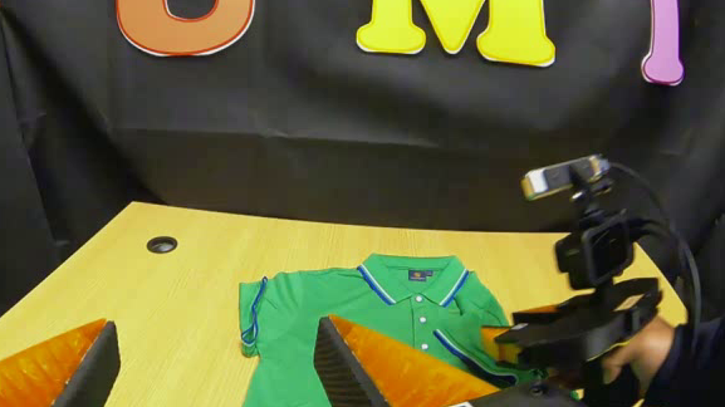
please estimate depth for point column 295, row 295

about 21.3 in

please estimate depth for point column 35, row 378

about 3.1 in

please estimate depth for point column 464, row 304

about 21.4 in

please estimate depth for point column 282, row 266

about 23.5 in

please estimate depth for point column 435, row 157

about 26.2 in

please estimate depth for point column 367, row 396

about 4.0 in

